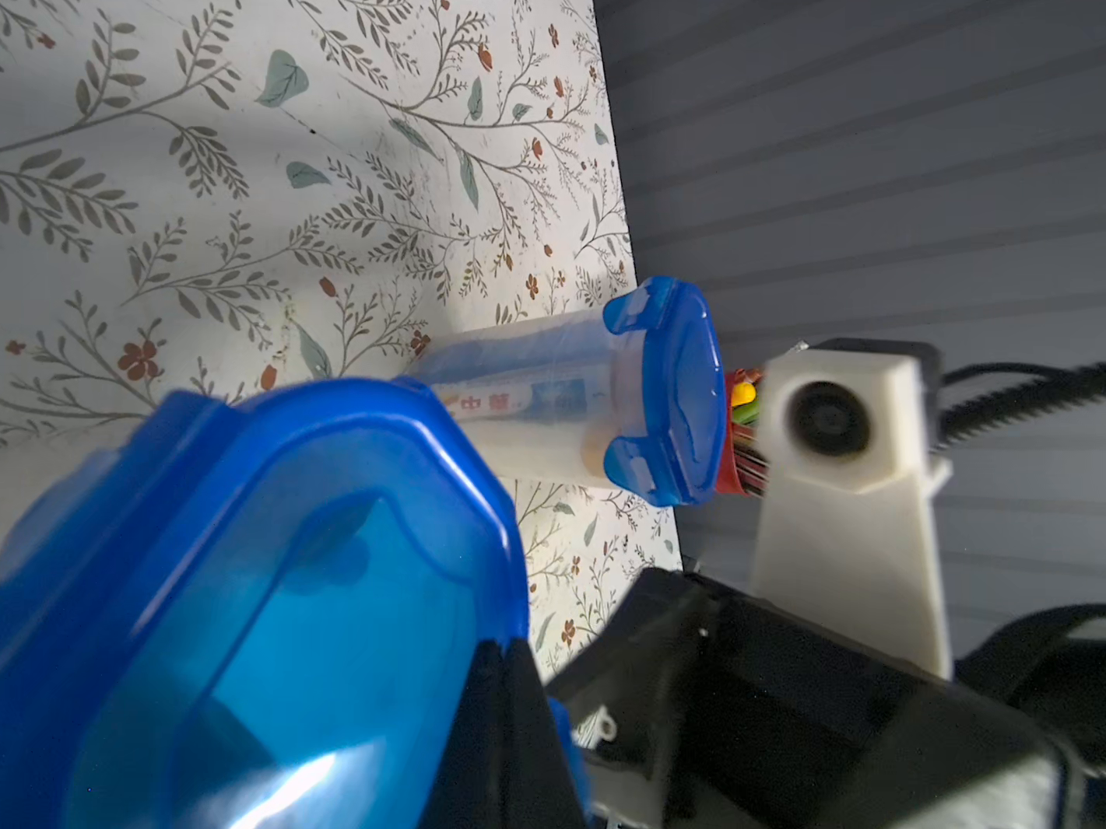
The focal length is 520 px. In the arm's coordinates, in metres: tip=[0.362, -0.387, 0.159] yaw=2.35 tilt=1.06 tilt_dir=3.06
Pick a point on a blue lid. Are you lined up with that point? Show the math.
Blue lid: pixel (665, 463)
Spot straight below the gripper: (153, 559)
Gap right in the picture ≈ 0.112 m
Gap up in the picture ≈ 0.031 m
Picture right, in the arm's axes = (cos(yaw), sin(yaw)) = (cos(2.35), sin(2.35)) = (-0.703, 0.711)
Picture up, in the arm's axes = (-sin(yaw), cos(yaw)) = (-0.711, -0.703)
Move = gap right × picture right + gap up × picture up = 0.112 × (-0.703, 0.711) + 0.031 × (-0.711, -0.703) = (-0.101, 0.058) m
Target = tip + move = (0.362, -0.387) + (-0.101, 0.058) = (0.261, -0.329) m
Length of the move = √((-0.101)² + 0.058²) = 0.116 m
Lined up (within 0.02 m)? 0.116 ≥ 0.02, so no
